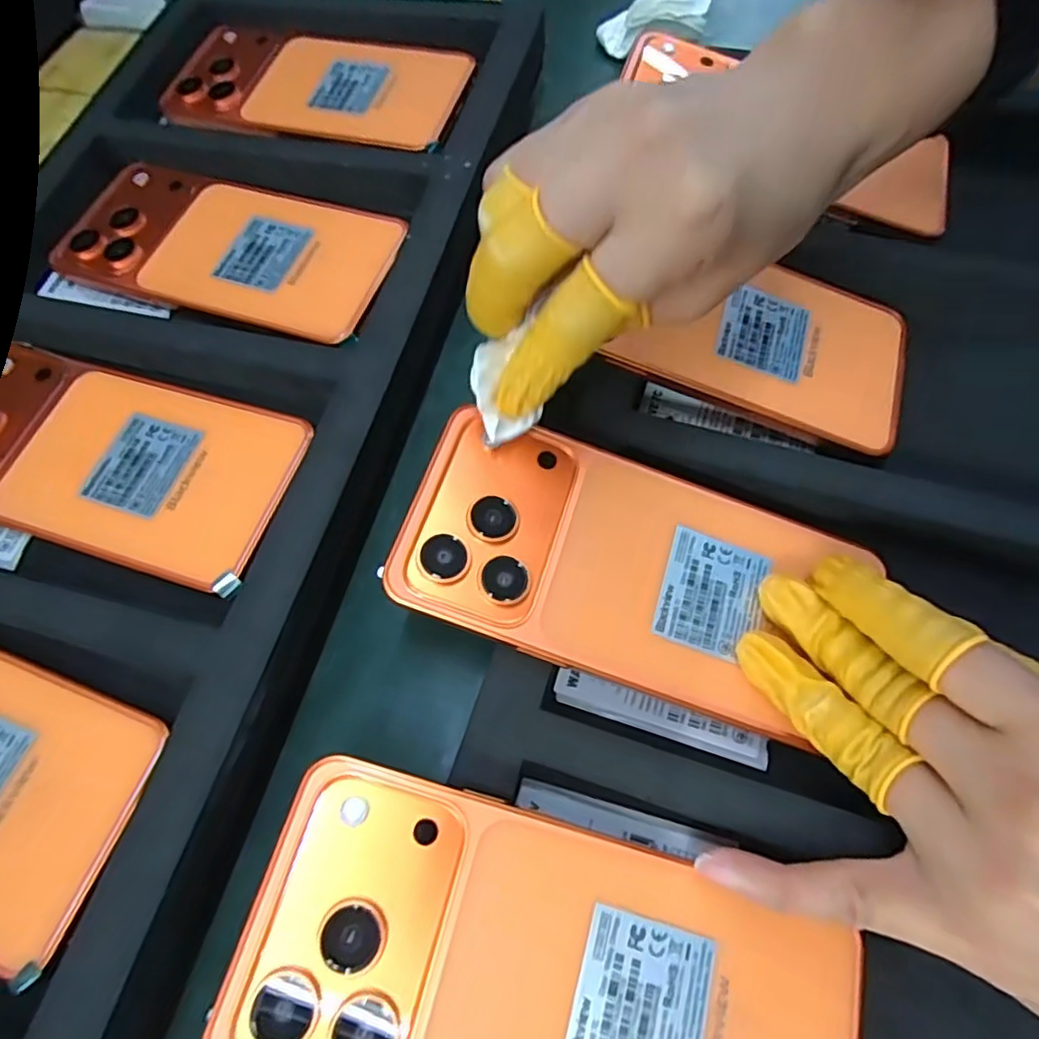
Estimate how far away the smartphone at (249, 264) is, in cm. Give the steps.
Edges: (76, 222), (379, 287)
True size parallel to the image plane: about 14.4 cm
Size in the image = sqrt((379 - 76)^2 + (287 - 222)^2) = 310 px
Focal length: about 630 px
Depth = focal length * true size / size in the image = 630 * 14.4 / 310 = 29.3 cm
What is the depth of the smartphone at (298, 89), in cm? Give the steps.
Edges: (180, 71), (458, 105)
True size parallel to the image plane: about 14.6 cm
Size in the image = sqrt((458 - 180)^2 + (105 - 71)^2) = 280 px
Depth = focal length * true size / size in the image = 630 * 14.6 / 280 = 32.9 cm
